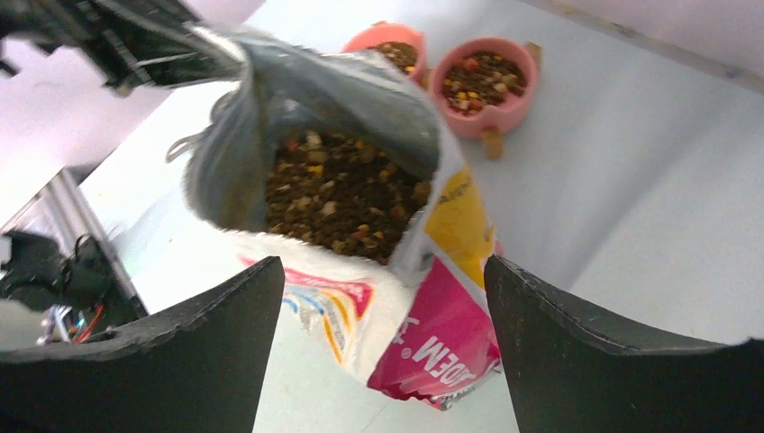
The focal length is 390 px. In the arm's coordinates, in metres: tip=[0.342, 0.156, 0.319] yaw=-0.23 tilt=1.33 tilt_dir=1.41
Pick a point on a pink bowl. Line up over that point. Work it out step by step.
Pink bowl: at (502, 116)
Spot straight below the gripper: (462, 348)
Error right in the image ≈ 0.073 m
Error up in the image ≈ 0.245 m
Image right, in the arm's axes = (cos(yaw), sin(yaw)) = (cos(-0.23), sin(-0.23)) = (0.974, -0.228)
Image up, in the arm's axes = (-sin(yaw), cos(yaw)) = (0.228, 0.974)
Move = error right · image right + error up · image up = 0.073 · (0.974, -0.228) + 0.245 · (0.228, 0.974) = (0.127, 0.222) m
Goal = tip + move = (0.342, 0.156) + (0.127, 0.222) = (0.469, 0.378) m
Distance to move = √(0.127² + 0.222²) = 0.256 m
Already lined up (within 0.02 m)? 0.256 ≥ 0.02, so no
